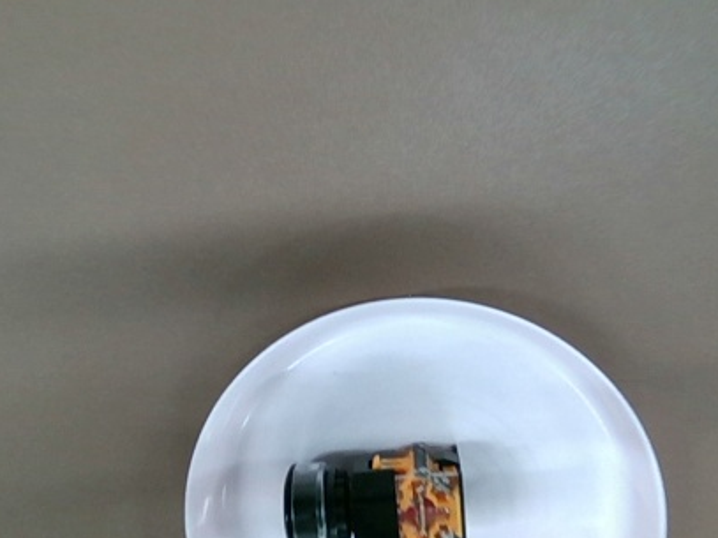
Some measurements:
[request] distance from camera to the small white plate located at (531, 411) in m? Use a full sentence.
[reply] The camera is separated from the small white plate located at (531, 411) by 0.268m.
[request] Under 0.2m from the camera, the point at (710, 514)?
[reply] no
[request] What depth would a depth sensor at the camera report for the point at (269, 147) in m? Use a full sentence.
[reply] The distance between the camera and the point at (269, 147) comes out to 0.266m.
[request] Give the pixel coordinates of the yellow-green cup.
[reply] This photo doesn't show any yellow-green cup.
